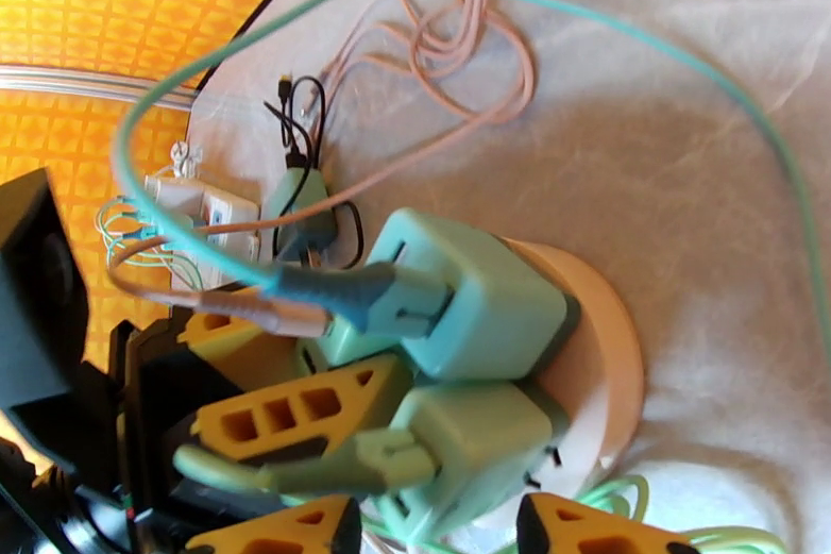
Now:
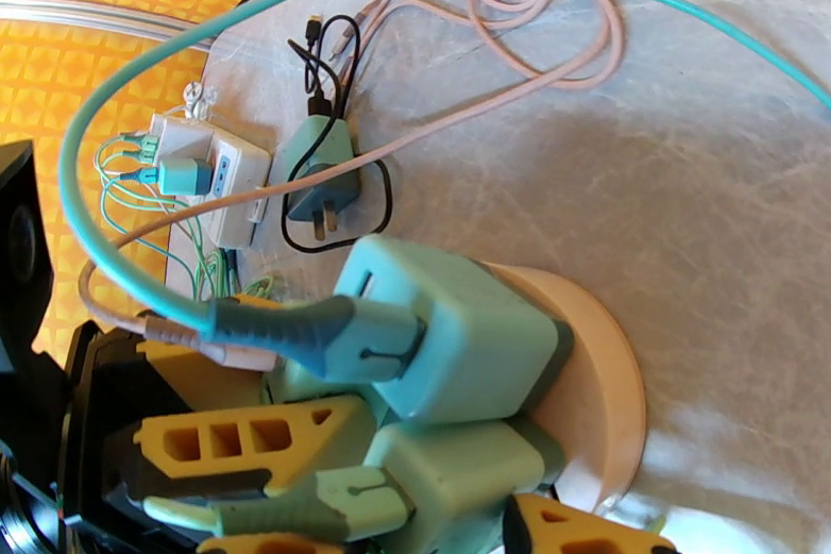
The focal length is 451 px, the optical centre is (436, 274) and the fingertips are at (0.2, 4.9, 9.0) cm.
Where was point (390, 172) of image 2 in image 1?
[360, 212]
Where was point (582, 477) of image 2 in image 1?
[584, 438]
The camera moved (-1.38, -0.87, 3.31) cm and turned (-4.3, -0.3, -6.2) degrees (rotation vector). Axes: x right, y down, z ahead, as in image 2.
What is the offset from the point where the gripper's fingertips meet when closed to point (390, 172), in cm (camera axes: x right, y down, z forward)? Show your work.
Same point in image 1: (360, 212)
Lens distortion: small
With the camera's turn undone = (360, 212) rotated by (4.3, 0.3, 6.2) degrees = (370, 169)
Disparity in x = 370 - 390 = -20 px
Pixels from centre = 370 - 436 = -66 px
Depth = (focal length * move right - pixels from centre * move ahead) / disparity = (451 * (-1.38) - (-66) * 3.31) / (-20) = (-622.38 - (-218.46)) / (-20) = -403.92 / (-20) = 20.2 cm
Right of the camera = (x - centre x) * depth / focal length = (390 - 436) * 20.2 / 451 = -2.1 cm
Down from the camera = (y - centre y) * depth / focal length = (172 - 274) * 20.2 / 451 = -4.6 cm
Offset = (right, down, depth) - fingertips = (-2.1, -4.6, 20.2) - (0.2, 4.9, 9.0) = (-2.3, -9.5, 11.2) cm
If I closed now, would that point be between the fingertips? no
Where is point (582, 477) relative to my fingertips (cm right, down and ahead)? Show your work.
Same point in image 1: (584, 438)
Lens distortion: too large to triangulate
Estimated depth ~ 10.2 cm
Right of the camera ~ 3.8 cm
Down from the camera ~ 5.2 cm
Offset = (right, down, depth) - fingertips = (3.8, 5.2, 10.2) - (0.2, 4.9, 9.0) = (3.6, 0.3, 1.2) cm
If I closed now, would that point be between the fingertips? maybe
